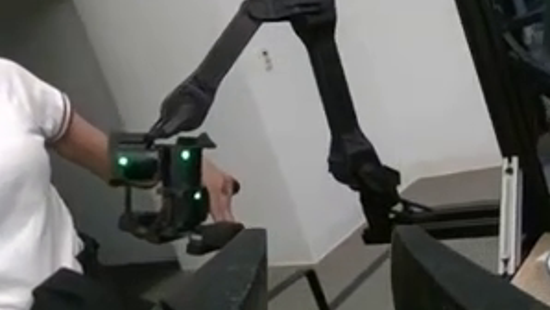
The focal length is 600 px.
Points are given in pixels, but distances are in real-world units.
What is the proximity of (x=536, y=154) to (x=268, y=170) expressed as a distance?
8.921 feet

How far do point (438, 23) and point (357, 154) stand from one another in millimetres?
2667

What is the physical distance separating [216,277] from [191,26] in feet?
11.104

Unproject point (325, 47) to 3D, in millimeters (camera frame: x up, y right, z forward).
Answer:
(161, 76, 890)

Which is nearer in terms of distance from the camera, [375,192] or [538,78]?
[538,78]

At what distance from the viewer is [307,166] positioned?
348.9 centimetres

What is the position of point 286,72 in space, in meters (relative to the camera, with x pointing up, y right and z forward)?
(0.473, 0.071, 3.430)

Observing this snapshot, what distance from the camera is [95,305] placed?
0.842m

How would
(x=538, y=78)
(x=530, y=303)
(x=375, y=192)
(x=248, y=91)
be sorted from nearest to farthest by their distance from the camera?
(x=530, y=303)
(x=538, y=78)
(x=375, y=192)
(x=248, y=91)

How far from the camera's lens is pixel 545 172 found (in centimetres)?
77.0

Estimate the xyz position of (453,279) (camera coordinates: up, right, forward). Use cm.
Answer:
(-1.7, 2.4, 8.2)

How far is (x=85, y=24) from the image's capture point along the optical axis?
3767 millimetres

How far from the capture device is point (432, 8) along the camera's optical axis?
3.332 meters

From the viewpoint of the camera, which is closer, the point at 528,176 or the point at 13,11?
the point at 528,176

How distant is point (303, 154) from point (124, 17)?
4.432 ft

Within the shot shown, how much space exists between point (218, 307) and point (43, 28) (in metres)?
3.945

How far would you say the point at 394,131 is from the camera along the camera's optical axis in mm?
3651

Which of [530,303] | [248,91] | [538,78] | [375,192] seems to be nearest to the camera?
[530,303]

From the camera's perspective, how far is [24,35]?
361.8 centimetres

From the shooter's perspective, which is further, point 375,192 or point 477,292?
point 375,192

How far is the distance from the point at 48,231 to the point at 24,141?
0.445 ft

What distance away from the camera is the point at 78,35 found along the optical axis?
3765 mm

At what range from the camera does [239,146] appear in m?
3.510
